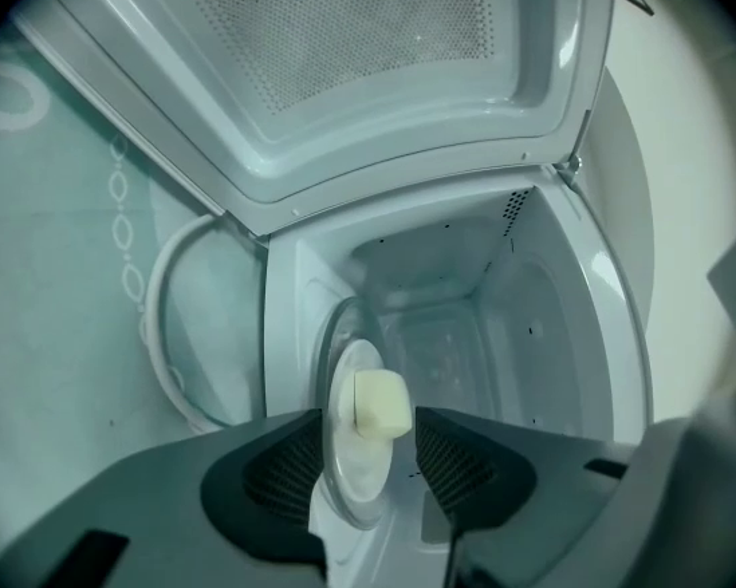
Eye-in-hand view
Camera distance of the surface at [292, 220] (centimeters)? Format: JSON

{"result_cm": 14.2}

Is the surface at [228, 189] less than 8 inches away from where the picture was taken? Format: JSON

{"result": true}

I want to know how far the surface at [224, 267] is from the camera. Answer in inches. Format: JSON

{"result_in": 5.1}

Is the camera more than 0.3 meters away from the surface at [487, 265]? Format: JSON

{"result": false}

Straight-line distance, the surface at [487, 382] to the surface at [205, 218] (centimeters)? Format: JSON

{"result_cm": 40.9}

